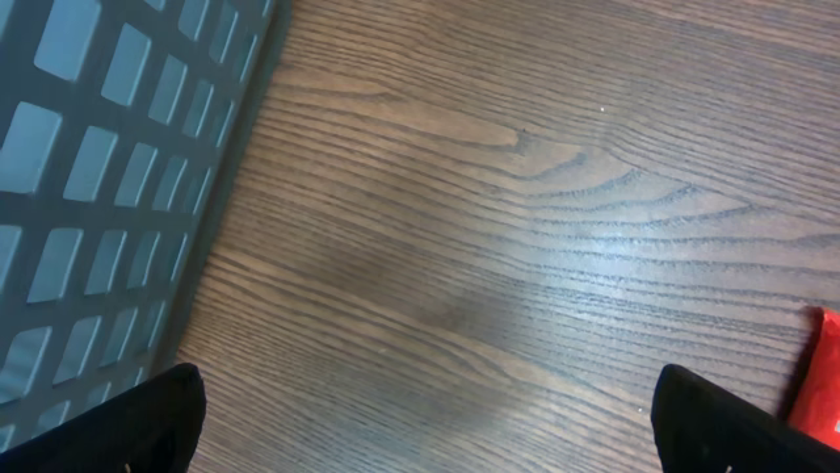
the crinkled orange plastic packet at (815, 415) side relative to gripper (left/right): Right.
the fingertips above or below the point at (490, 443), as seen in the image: Above.
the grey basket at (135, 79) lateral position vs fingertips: 4 inches left.
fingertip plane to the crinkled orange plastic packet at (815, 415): 3 inches.
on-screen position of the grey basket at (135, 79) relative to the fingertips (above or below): Above.
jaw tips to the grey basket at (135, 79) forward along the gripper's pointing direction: 4 inches.
